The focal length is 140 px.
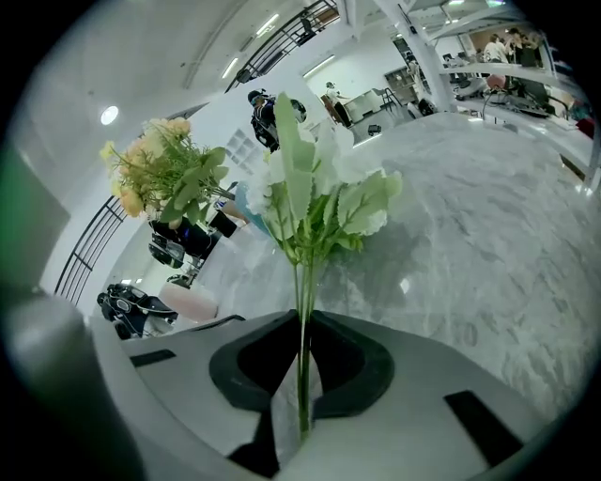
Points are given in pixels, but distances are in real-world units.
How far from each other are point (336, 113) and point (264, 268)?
4668 mm

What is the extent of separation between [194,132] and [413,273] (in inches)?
204.71

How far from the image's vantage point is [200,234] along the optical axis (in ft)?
4.261

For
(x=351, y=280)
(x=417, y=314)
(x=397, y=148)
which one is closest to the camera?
(x=417, y=314)

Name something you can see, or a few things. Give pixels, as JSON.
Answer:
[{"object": "white blooms", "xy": [315, 183]}, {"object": "stems", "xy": [301, 357]}]

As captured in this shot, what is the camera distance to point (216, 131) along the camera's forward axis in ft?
9.148

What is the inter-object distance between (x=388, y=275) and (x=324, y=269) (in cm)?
7.0

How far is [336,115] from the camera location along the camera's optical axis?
3.094 meters

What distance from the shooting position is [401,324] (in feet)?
0.267

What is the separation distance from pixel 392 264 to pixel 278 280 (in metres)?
0.151

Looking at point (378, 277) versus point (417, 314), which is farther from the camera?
point (378, 277)

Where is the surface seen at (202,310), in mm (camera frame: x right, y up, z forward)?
(-215, -144, 246)

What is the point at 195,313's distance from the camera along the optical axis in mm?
235

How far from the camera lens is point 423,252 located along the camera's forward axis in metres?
0.099

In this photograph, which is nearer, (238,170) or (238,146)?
(238,146)

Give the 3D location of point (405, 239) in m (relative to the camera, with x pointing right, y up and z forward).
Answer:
(0.095, 0.003, 0.117)

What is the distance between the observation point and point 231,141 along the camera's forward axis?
296.1 centimetres

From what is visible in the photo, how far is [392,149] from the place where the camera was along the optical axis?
21.6 centimetres
